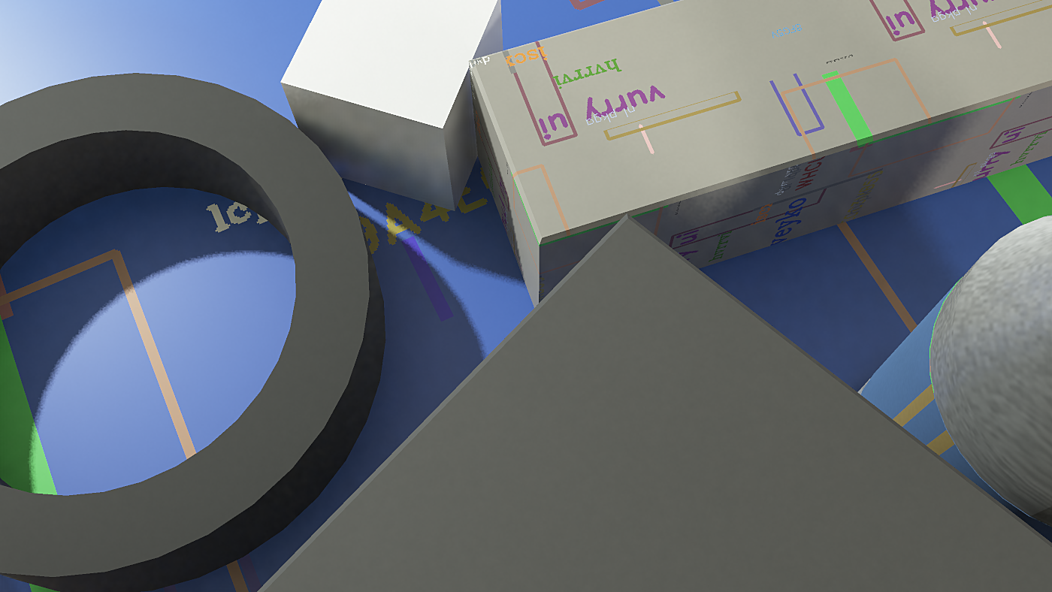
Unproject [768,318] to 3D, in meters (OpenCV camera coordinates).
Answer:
(0.052, 0.005, 0.225)

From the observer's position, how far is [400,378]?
8.68 inches

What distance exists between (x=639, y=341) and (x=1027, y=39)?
0.13 metres

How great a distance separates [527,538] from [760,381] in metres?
0.03

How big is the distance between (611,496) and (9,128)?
0.16 metres

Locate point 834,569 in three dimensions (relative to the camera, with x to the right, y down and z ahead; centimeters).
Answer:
(3.5, 3.1, 11.9)

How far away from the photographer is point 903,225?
234 millimetres

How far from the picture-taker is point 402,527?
4.78 inches

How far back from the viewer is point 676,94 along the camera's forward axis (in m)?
0.20

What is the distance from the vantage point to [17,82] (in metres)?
0.25

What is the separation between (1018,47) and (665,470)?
134 millimetres

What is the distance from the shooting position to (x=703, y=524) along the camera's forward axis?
12.1 cm

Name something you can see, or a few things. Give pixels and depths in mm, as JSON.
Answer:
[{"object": "cube", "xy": [394, 91], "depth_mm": 208}]

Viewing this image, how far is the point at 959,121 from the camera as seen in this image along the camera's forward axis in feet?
0.67

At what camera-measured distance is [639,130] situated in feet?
0.66

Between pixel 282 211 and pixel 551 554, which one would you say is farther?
pixel 282 211

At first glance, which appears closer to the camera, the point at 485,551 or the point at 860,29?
the point at 485,551

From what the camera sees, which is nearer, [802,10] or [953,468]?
[953,468]
